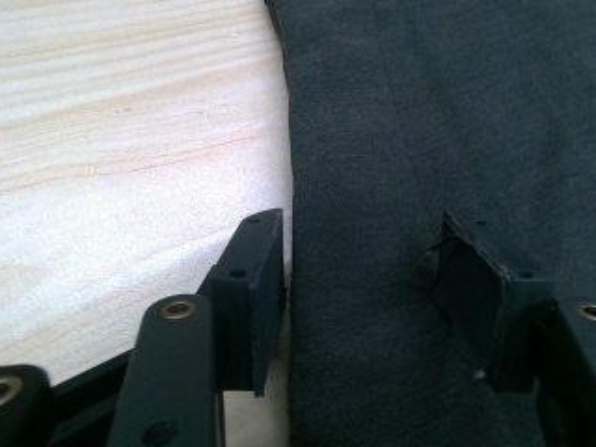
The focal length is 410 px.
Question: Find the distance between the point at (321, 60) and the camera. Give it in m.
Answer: Approx. 0.141 m

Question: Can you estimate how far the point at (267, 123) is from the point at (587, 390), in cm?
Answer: Approx. 11.3 cm

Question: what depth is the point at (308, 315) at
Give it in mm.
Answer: Approx. 89 mm

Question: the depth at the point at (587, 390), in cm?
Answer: Approx. 5.3 cm

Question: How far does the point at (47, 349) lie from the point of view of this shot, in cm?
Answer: Approx. 10.3 cm

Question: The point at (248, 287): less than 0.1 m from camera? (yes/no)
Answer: Yes

